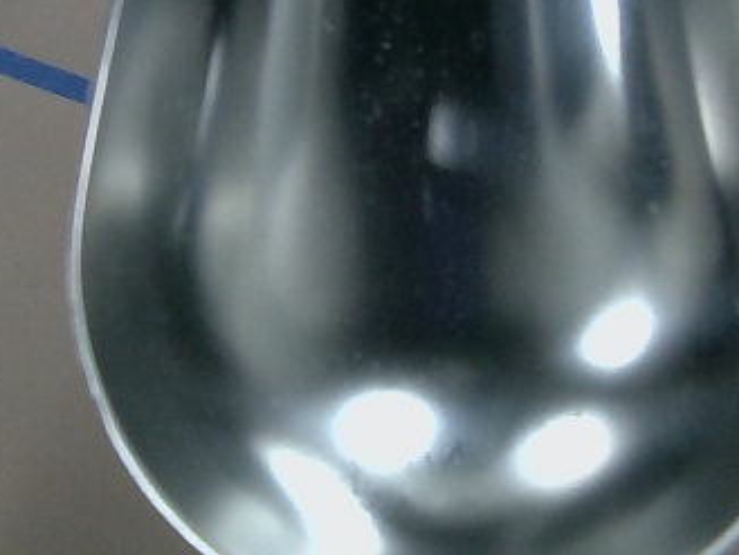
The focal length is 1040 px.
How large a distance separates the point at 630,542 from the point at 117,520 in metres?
0.222

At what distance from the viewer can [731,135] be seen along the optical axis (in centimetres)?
18.0

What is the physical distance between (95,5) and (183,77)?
8.49 inches

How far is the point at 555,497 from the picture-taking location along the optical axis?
0.568 feet

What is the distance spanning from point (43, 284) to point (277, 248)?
0.640ft

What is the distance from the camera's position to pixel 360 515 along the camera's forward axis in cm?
17.0

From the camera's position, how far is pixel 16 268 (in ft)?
1.190

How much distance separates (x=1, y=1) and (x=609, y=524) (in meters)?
0.315

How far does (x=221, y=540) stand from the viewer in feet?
0.478

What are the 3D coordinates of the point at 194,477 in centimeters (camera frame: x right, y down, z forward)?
(-2.6, 2.9, 15.3)

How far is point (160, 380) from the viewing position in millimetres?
172

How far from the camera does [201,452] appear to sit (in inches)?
6.33

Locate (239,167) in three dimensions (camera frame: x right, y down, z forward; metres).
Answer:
(-0.025, -0.021, 0.197)

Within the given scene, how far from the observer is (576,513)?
6.76 inches

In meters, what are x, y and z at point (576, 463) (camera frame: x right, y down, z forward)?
(0.035, 0.031, 0.175)

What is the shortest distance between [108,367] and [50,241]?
20.9 cm

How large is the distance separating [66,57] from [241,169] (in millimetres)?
212

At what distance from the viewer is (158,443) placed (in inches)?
6.24
